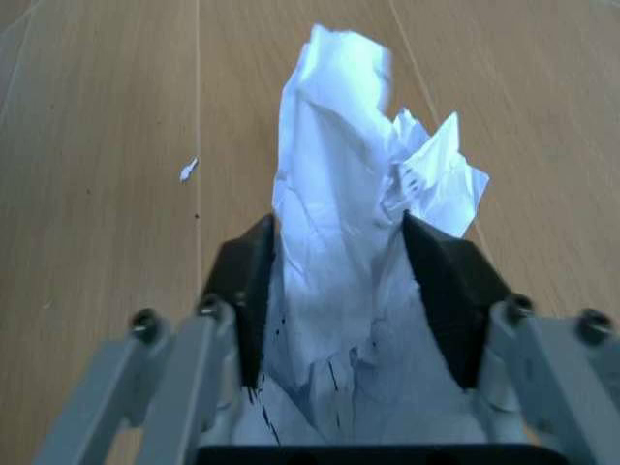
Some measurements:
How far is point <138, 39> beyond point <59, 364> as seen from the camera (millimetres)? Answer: 90 mm
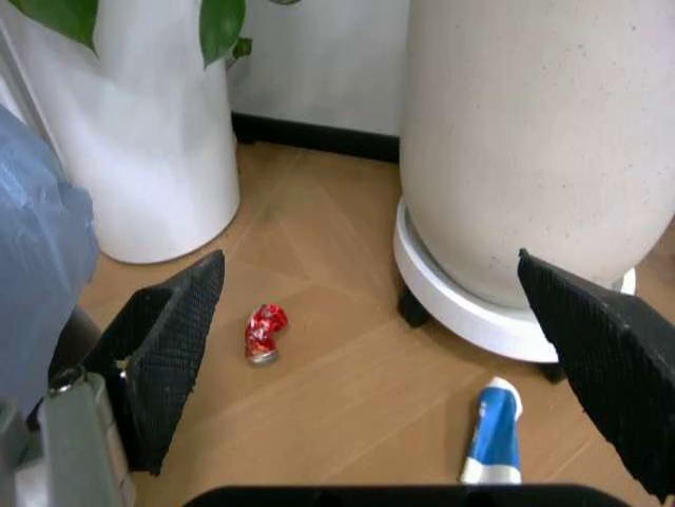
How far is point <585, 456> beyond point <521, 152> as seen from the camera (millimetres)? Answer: 97 mm
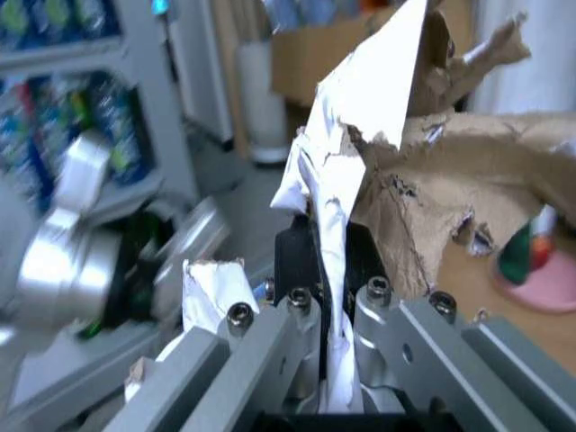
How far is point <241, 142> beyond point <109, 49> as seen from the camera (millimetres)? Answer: 1233 mm
